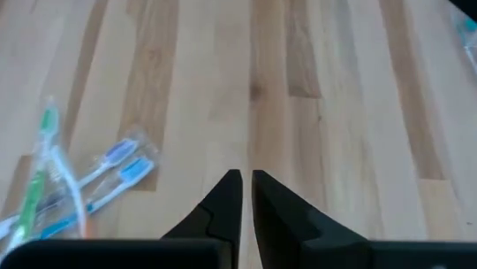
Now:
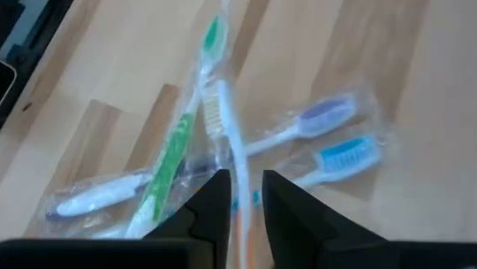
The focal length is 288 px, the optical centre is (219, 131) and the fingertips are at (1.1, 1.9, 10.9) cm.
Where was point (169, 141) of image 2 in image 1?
[28, 190]
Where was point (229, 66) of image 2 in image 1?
[60, 136]
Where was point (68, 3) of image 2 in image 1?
out of view
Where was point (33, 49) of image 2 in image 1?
out of view
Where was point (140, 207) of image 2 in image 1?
[14, 234]
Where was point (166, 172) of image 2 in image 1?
[29, 210]
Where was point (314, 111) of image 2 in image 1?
[112, 150]
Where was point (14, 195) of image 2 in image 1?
out of view
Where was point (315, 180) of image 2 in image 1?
[123, 188]
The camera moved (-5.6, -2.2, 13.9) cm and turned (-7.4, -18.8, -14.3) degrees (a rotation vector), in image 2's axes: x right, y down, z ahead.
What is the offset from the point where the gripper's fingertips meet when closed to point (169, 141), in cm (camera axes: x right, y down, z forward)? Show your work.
In image 1: (28, 190)
Lens distortion: small, but the shift is too small to rely on once the turn is undone
Depth by eye ≈ 16.3 cm
Right of the camera = (x - centre x) · depth / focal length = (169 - 219) · 16.3 / 288 = -2.8 cm
Down from the camera = (y - centre y) · depth / focal length = (141 - 131) · 16.3 / 288 = 0.6 cm
Offset = (right, down, depth) - fingertips = (-2.8, 0.6, 16.3) - (1.1, 1.9, 10.9) = (-3.9, -1.3, 5.4) cm
Is that point where the fingertips would close? no
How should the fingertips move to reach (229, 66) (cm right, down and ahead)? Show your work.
In image 1: (60, 136)
Lens distortion: small
Without the rotation = (60, 136) rotated by (7.4, 18.8, 14.3) degrees = (173, 76)
Parallax in x = 173 - 229 = -56 px
Pixels from centre = 173 - 219 = -46 px
Depth = (focal length · move right - pixels from centre · move ahead) / parallax = (288 · (-5.6) - (-46) · 13.9) / (-56) = (-1612.8 - (-639.4)) / (-56) = -973.4 / (-56) = 17.4 cm
Right of the camera = (x - centre x) · depth / focal length = (229 - 219) · 17.4 / 288 = 0.6 cm
Down from the camera = (y - centre y) · depth / focal length = (66 - 131) · 17.4 / 288 = -3.9 cm
Offset = (right, down, depth) - fingertips = (0.6, -3.9, 17.4) - (1.1, 1.9, 10.9) = (-0.5, -5.8, 6.5) cm
Is that point where the fingertips would close? no
